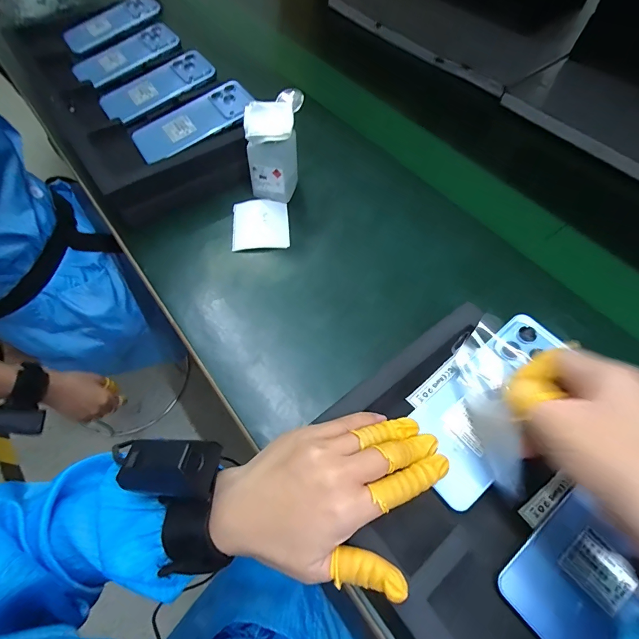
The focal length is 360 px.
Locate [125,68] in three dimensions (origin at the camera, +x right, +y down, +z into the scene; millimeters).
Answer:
(-284, -367, 528)

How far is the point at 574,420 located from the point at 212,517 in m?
0.223

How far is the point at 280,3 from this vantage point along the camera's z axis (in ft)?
3.506

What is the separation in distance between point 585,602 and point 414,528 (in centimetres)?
11.5

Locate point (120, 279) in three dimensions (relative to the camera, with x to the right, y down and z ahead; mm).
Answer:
(-350, -70, 636)

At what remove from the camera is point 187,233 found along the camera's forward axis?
1.492 ft

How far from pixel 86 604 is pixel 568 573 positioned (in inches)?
13.90

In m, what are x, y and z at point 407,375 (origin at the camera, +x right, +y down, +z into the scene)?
(0.075, 0.048, 0.310)

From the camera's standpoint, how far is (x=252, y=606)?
358mm

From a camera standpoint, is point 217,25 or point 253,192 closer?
point 253,192

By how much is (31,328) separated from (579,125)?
1073 millimetres

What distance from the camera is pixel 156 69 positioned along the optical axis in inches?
20.39

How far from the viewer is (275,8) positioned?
104.4 cm

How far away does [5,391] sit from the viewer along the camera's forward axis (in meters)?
0.476

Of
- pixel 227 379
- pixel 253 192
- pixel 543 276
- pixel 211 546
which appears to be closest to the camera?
pixel 211 546

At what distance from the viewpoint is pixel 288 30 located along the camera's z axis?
113.5cm

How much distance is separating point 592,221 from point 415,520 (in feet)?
2.462

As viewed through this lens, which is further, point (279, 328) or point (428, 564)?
point (279, 328)

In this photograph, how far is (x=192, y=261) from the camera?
1.449 feet

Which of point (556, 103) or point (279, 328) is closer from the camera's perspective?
point (279, 328)

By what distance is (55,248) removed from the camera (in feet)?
1.903

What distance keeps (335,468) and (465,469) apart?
0.114m

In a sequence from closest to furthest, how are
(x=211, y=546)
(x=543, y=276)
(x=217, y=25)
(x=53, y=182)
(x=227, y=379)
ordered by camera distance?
(x=211, y=546) → (x=227, y=379) → (x=543, y=276) → (x=53, y=182) → (x=217, y=25)
